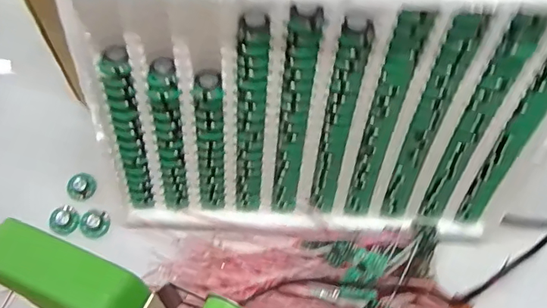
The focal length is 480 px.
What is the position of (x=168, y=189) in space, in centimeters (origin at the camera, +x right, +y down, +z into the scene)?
(-9.5, 3.2, 42.6)

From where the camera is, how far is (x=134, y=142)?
38.7 cm

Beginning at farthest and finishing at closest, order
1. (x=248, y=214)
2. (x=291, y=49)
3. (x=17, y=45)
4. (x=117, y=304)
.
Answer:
(x=17, y=45)
(x=248, y=214)
(x=291, y=49)
(x=117, y=304)

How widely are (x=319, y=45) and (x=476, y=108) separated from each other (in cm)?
12.6

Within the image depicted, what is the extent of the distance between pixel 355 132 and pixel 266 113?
7.2 cm

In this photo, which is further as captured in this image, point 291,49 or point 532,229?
point 532,229

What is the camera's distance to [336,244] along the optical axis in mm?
440

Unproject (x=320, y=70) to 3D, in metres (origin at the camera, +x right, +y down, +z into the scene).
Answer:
(0.031, -0.057, 0.339)

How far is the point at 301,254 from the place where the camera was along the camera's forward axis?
44.3 centimetres

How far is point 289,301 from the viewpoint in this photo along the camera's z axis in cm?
41.8

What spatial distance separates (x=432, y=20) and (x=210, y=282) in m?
0.276

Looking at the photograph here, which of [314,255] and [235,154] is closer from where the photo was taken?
[235,154]

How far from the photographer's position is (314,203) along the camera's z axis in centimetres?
44.2

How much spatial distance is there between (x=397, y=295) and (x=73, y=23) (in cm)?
33.1

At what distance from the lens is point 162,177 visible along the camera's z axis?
41.8 centimetres

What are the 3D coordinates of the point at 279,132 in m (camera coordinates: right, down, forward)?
(0.003, -0.017, 0.384)

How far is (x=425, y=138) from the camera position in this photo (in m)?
0.388

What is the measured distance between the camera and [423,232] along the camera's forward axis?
0.433 meters

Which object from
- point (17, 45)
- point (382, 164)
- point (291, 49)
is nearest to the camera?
point (291, 49)

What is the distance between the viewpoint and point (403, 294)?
1.395 ft

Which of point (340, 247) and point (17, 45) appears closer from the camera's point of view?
point (340, 247)

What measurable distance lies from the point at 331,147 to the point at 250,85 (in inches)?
3.55

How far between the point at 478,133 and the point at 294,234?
17.7cm
